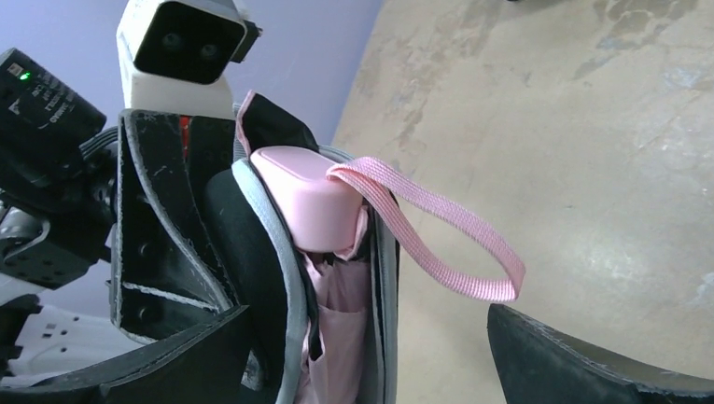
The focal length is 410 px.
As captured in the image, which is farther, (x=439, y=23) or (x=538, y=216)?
(x=439, y=23)

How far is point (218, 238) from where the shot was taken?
0.525ft

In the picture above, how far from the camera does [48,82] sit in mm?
223

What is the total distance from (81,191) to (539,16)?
16.25 inches

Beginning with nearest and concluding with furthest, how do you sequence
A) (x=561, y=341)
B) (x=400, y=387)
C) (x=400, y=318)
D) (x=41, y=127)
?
(x=561, y=341) → (x=41, y=127) → (x=400, y=387) → (x=400, y=318)

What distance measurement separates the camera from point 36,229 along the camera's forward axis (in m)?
0.258

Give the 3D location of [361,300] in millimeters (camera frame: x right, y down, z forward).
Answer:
(2, 35, 142)

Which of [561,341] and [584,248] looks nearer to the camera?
[561,341]

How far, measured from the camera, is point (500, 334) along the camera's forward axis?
0.415 feet

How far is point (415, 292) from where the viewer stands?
436 mm

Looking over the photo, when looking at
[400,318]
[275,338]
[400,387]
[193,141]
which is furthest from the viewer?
[400,318]

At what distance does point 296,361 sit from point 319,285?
0.028 m

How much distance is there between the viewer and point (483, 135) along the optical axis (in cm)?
41.2

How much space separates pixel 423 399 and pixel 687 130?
305 mm

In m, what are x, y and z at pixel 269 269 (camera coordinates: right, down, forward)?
(-0.030, 0.023, 0.141)

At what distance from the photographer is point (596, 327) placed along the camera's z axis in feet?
0.840

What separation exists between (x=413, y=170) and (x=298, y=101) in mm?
372

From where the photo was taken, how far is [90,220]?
0.883ft

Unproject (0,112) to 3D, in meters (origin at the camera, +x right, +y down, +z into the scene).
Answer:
(-0.177, -0.044, 0.207)

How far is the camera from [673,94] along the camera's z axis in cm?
25.6

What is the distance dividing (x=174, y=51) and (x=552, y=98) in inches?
11.84

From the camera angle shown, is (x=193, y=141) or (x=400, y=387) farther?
(x=400, y=387)

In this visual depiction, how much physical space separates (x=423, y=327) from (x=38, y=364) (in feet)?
1.303
